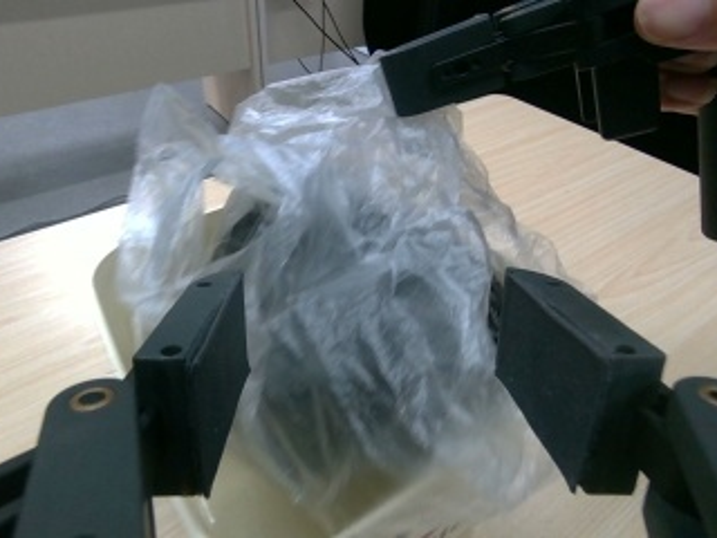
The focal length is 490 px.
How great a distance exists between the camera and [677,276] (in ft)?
1.44

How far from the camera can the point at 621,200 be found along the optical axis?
53.0 cm

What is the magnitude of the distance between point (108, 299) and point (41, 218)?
1623 millimetres

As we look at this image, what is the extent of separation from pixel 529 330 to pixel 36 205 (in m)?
1.86

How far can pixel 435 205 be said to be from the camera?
0.16m

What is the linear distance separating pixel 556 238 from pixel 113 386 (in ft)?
1.52

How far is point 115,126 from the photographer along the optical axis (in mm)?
2030

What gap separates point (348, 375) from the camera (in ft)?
0.43

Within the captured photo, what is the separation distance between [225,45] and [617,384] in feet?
5.81

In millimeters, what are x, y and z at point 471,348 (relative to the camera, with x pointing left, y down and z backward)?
(-29, 21, -129)

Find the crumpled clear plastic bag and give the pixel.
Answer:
[352, 292]

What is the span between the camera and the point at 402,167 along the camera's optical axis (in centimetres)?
16.9

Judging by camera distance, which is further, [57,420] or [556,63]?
[556,63]

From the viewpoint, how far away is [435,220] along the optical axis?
153mm

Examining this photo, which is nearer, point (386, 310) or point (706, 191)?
point (386, 310)

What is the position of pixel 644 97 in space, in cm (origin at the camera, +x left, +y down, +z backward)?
(-9.2, -5.6, -16.1)

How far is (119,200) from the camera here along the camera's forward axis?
1.60 metres
